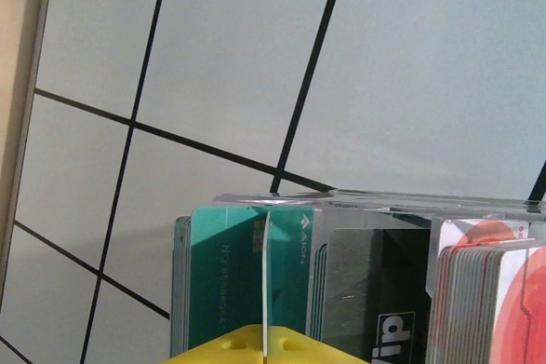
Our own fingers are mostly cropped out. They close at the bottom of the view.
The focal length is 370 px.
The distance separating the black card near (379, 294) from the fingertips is four centimetres.
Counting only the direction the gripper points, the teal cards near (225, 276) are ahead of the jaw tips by two centimetres.
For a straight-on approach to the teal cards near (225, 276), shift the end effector one centimetre left and one centimetre up.
